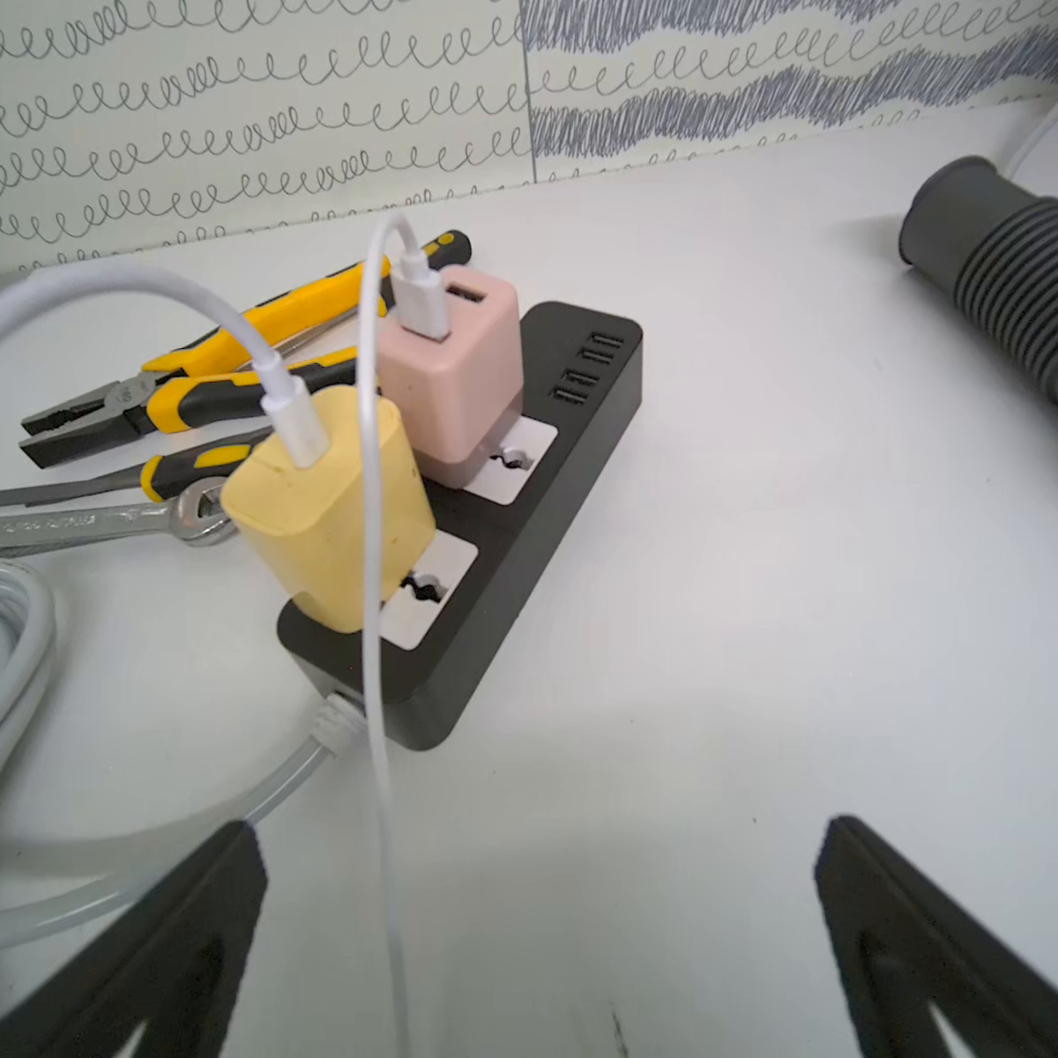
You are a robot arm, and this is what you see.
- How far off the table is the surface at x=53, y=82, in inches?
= 2.9
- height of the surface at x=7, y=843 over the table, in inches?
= 0.0
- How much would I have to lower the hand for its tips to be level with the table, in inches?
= 2.4
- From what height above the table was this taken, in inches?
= 6.5
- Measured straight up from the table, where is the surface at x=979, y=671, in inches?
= 0.0
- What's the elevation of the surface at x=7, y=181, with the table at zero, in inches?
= 1.3
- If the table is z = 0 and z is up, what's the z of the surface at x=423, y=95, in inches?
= 1.6
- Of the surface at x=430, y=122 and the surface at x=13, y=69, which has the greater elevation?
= surface at x=13, y=69
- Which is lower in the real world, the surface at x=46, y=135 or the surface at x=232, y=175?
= surface at x=232, y=175
